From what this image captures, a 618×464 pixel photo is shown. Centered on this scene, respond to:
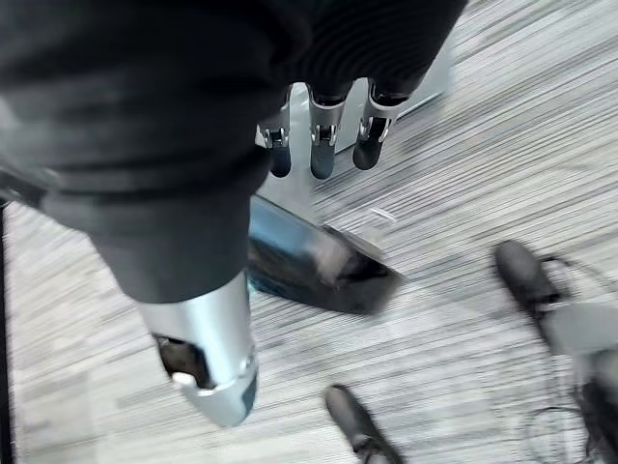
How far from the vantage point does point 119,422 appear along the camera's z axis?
0.897m

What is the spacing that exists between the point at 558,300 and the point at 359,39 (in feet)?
1.973

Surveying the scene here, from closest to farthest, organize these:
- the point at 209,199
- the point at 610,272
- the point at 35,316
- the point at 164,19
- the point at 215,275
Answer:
the point at 164,19 → the point at 209,199 → the point at 215,275 → the point at 610,272 → the point at 35,316

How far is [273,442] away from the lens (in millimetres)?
685

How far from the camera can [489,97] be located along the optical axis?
1.887 feet

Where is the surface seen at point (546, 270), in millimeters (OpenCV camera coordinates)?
(422, 39, 512)

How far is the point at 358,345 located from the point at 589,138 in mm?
539

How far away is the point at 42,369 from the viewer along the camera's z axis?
1098 mm

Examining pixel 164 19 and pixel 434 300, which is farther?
pixel 434 300

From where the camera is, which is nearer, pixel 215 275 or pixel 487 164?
pixel 215 275

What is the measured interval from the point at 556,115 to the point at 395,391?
57.2 cm

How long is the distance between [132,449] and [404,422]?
75.7 cm

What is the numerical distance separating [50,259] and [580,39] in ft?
5.303

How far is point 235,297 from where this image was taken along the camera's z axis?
101 millimetres

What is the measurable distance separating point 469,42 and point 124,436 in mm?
1291

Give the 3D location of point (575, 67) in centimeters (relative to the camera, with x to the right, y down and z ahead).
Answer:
(49.0, -31.1, 52.3)

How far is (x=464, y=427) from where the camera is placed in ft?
1.779

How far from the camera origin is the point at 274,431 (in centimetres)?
68.6

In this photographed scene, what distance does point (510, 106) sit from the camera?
55.9cm

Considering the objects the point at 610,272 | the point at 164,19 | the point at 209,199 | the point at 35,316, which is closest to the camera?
the point at 164,19

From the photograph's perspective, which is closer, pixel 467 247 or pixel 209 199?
pixel 209 199

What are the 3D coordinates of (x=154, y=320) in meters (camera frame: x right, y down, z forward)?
(-0.045, 0.024, 0.099)

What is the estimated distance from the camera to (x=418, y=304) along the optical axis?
1.931 feet
